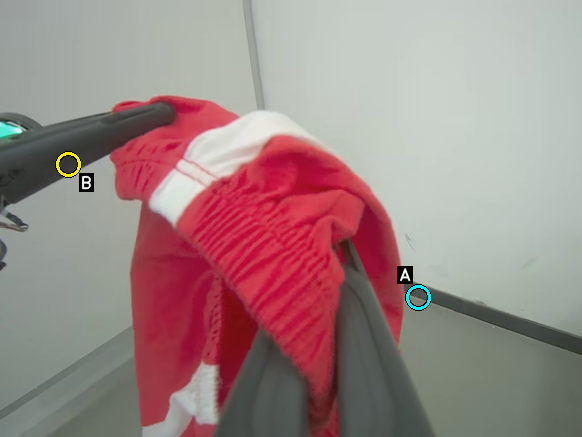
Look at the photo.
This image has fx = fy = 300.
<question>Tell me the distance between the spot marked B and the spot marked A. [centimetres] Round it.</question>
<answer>88cm</answer>
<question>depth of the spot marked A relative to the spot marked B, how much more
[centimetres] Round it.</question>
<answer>70cm</answer>
